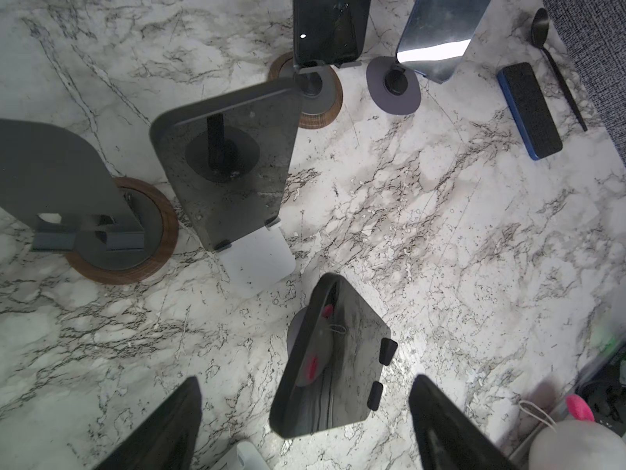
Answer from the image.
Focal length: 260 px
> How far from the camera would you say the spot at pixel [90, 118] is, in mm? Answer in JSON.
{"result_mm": 250}
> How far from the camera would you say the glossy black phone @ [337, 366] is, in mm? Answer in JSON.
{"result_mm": 142}
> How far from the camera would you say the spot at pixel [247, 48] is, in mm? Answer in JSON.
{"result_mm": 314}
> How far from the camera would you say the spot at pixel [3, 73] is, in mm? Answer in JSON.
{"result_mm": 236}
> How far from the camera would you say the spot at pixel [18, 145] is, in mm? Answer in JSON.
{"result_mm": 118}
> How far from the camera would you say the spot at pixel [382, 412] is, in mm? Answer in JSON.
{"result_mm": 281}
